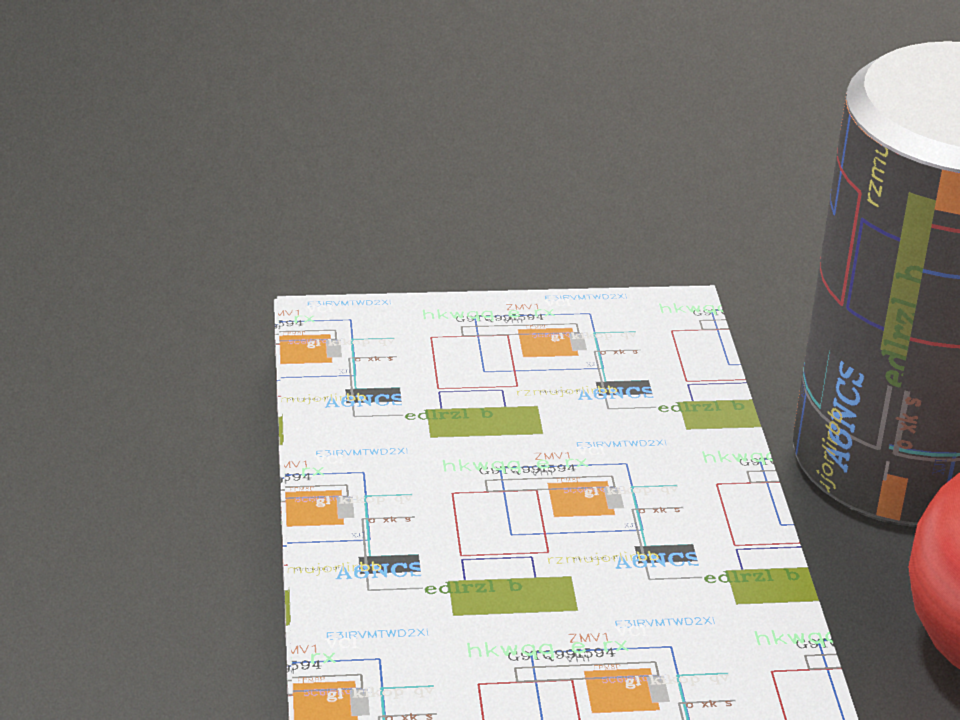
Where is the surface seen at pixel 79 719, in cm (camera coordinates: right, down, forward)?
(-9.9, 8.9, 52.8)

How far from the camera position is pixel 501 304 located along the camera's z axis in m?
0.647

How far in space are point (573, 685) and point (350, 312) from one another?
6.56 inches

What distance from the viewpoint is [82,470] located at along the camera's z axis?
1.989ft

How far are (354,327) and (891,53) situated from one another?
0.579 ft

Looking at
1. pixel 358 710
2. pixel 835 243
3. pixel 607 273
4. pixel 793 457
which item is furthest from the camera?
pixel 607 273

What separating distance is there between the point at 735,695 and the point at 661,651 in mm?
22

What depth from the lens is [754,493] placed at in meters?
0.578

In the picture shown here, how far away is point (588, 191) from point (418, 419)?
0.168m

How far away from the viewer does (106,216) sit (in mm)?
715

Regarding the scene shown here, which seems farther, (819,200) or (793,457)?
(819,200)

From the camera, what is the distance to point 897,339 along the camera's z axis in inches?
22.12

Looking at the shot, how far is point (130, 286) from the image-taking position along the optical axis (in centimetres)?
68.2

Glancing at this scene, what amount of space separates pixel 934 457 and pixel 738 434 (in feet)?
0.180

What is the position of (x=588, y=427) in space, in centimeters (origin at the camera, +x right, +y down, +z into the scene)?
(3.0, 1.9, 59.9)

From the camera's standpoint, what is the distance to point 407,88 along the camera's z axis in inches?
31.23

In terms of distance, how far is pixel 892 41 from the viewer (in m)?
0.838

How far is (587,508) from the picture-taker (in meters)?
0.571

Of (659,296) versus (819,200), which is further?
(819,200)

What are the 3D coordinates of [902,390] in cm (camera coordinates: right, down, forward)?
(11.3, 0.8, 57.0)

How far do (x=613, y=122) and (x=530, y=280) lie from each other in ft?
0.360

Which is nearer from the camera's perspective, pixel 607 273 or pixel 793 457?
pixel 793 457

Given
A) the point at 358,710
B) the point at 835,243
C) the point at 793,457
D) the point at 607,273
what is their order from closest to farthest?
the point at 358,710 < the point at 835,243 < the point at 793,457 < the point at 607,273
